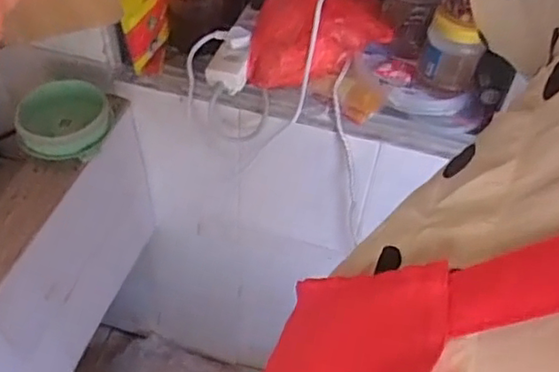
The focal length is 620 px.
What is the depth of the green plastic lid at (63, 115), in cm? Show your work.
Endpoints: (14, 119), (113, 119)
Actual size: about 13.3 cm
Apparent size = 113 - 14 = 99 px
Distance = focal length * actual size / apparent size = 620 * 13.3 / 99 = 83.3 cm
